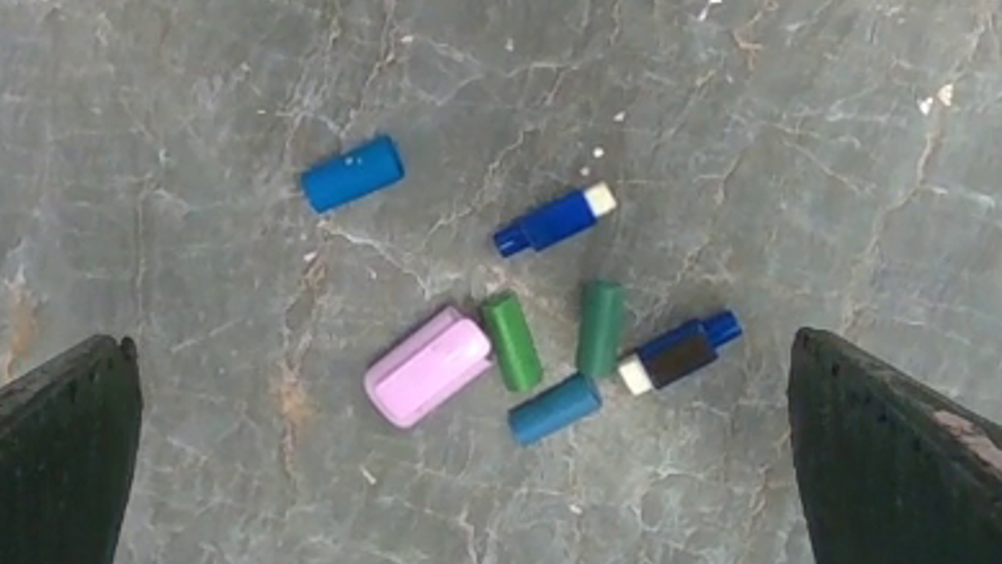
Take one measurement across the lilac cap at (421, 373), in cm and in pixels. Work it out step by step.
Actual span ≈ 4.3 cm
Endpoints: (377, 408), (480, 327)
Apparent span = √((480 - 377)² + (408 - 327)²) = 131 px
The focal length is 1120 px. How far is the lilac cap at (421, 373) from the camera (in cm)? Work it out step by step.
Distance from the camera = focal length × actual span / apparent span = 1120 × 4.3 / 131 = 36.8 cm
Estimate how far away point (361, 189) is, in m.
0.361
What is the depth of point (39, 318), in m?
0.389
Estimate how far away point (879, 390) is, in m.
0.116
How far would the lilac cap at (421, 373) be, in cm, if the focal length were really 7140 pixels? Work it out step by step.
Distance from the camera = focal length × actual span / apparent span = 7140 × 4.3 / 131 = 234.4 cm
